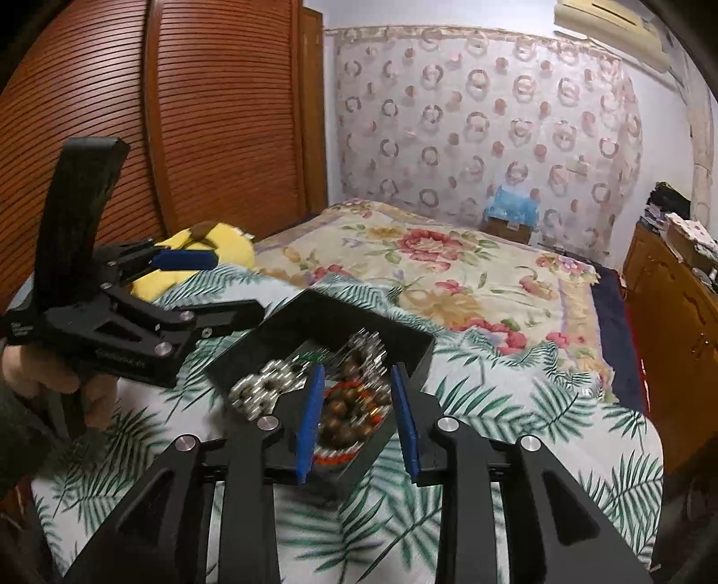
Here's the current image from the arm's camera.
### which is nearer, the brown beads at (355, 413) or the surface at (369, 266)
The brown beads at (355, 413) is closer.

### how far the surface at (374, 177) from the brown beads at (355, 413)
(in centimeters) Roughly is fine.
About 213 centimeters, straight-line.

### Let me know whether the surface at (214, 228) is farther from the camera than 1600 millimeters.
no

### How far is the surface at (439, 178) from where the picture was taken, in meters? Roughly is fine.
That's 1.79 meters.

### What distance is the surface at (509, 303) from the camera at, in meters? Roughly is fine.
Roughly 0.77 meters.

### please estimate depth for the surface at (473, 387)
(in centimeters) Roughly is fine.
Its depth is about 22 centimeters.

